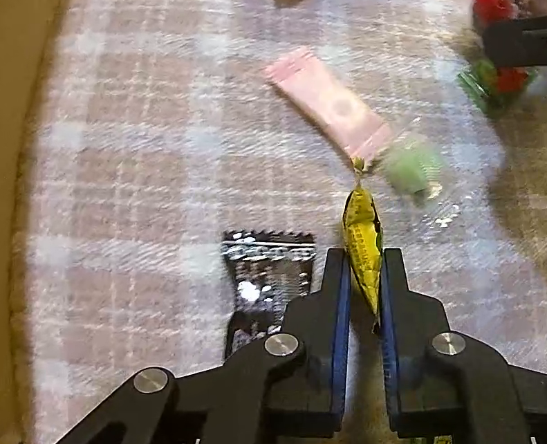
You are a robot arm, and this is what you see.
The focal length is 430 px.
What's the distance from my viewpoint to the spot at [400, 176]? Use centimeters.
14.3 cm
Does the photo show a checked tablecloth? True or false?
true
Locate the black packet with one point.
[261, 279]
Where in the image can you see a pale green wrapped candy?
[413, 169]
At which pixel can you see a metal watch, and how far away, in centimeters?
no metal watch in this image
